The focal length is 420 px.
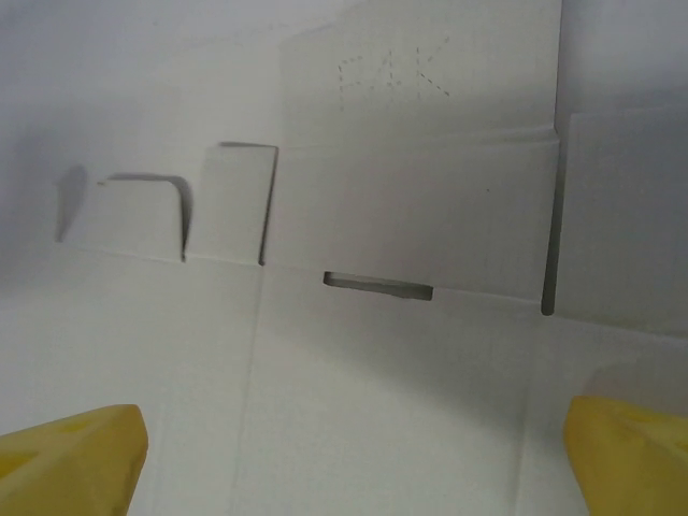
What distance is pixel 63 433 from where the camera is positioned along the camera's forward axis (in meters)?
0.077

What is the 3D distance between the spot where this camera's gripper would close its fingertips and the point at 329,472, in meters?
0.052

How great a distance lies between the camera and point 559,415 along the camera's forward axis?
0.101 metres

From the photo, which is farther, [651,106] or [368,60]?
[368,60]

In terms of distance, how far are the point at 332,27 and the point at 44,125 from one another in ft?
0.725

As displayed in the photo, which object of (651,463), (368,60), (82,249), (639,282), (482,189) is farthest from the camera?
(82,249)

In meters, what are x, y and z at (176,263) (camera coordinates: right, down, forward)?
(-0.074, 0.003, 0.183)

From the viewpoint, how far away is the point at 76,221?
233 millimetres

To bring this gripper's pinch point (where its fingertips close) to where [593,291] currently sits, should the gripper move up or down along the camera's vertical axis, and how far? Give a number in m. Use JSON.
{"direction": "up", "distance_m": 0.028}

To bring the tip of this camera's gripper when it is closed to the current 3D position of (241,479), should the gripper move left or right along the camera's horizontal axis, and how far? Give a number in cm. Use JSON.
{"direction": "left", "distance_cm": 4.0}

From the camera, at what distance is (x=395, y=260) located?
0.127 m

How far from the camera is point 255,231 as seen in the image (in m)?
0.159

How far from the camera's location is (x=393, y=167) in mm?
130

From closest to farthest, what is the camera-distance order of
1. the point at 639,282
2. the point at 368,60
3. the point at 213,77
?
the point at 639,282 → the point at 368,60 → the point at 213,77

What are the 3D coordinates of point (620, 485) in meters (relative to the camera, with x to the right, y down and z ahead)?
(0.050, 0.042, 0.076)

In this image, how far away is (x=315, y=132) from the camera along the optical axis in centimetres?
14.8

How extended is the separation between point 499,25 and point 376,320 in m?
0.092

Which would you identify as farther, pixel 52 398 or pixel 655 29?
pixel 52 398

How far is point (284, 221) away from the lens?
15.2cm

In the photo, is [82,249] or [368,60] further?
[82,249]

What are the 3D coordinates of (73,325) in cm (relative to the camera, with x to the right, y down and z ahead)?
(-14.8, 3.6, 22.6)

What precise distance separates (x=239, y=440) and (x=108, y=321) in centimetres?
10.2

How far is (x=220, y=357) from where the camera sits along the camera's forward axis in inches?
6.44

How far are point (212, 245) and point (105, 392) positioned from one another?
0.331 feet

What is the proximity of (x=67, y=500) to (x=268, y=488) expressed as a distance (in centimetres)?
8.8

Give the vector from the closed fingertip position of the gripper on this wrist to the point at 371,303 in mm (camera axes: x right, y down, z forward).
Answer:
(7, -22, 37)

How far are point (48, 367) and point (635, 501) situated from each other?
0.902 feet
